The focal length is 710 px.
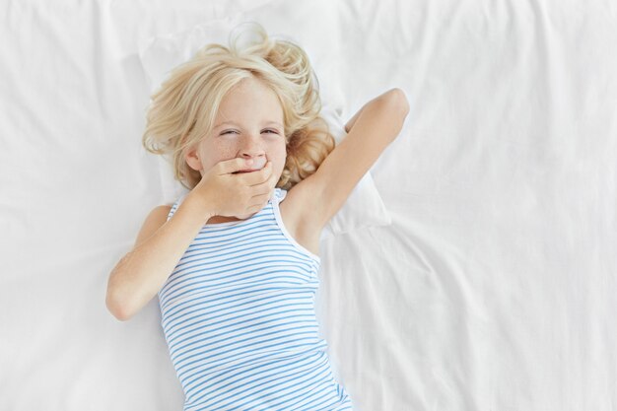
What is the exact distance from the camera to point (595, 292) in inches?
56.1

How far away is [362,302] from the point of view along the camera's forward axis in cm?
144

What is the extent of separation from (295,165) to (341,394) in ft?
1.54

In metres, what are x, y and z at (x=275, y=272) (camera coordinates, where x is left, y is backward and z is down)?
(0.06, -1.36, 0.13)

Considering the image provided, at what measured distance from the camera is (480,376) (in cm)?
138

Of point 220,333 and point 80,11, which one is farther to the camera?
point 80,11

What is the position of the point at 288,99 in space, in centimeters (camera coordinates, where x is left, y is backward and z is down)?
(4, -142, -21)

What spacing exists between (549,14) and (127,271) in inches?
43.5

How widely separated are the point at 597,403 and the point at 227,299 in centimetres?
73

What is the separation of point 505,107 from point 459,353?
1.81ft

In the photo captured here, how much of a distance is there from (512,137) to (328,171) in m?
0.42

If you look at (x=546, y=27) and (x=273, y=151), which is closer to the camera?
(x=273, y=151)

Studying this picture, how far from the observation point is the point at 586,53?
1.60 m

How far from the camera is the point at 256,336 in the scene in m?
1.33

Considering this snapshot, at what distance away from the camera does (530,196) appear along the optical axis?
1505mm

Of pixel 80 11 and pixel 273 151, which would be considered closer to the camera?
pixel 273 151

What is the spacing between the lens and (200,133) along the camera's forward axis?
137 cm

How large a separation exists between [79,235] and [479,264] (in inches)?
32.9

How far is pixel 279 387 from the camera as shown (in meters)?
1.31

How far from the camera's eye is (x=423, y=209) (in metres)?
1.51

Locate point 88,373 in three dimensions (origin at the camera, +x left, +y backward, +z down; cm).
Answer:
(43, -138, 32)
